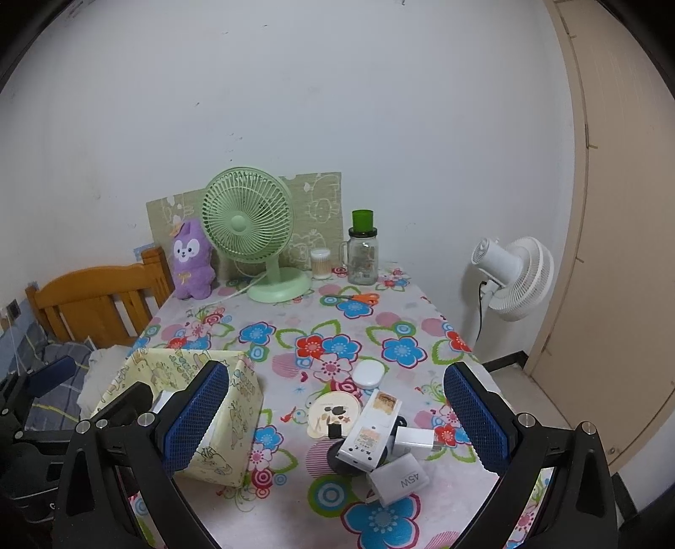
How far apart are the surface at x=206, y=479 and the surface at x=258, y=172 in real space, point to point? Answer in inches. I get 19.9 inches.
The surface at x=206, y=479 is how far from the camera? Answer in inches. That's 8.5 inches.
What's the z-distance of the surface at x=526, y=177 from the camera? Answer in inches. Looks like 28.4 inches.
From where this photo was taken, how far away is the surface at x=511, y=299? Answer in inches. I'd say 26.0 inches.
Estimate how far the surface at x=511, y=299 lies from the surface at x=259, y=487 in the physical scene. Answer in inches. Roughly 31.0 inches.
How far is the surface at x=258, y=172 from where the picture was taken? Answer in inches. Depth: 17.8 inches.
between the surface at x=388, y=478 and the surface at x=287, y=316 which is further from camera The surface at x=287, y=316.
